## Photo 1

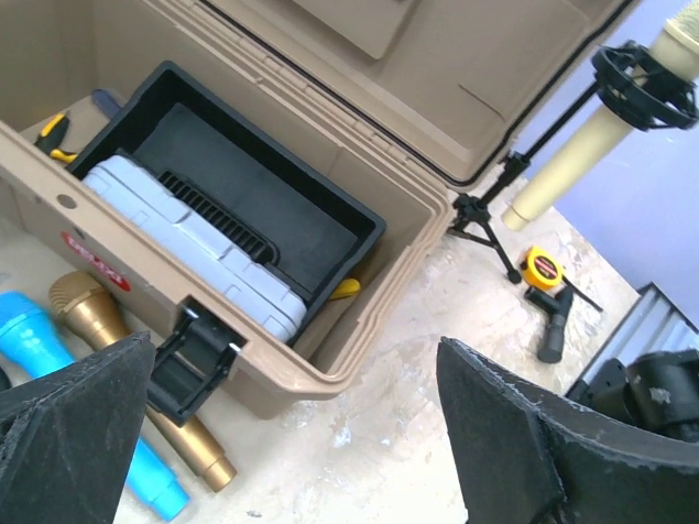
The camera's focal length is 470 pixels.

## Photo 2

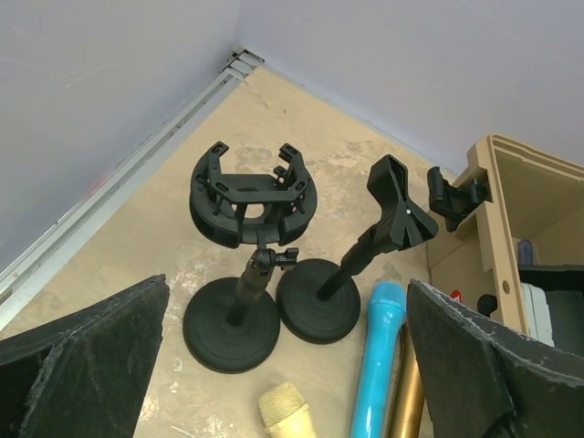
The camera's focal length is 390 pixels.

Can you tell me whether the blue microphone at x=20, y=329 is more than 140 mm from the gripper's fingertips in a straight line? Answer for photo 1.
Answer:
Yes.
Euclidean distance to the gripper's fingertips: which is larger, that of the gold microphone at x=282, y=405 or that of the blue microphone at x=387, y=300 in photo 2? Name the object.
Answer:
The blue microphone.
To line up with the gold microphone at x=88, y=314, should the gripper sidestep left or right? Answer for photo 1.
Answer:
Left.
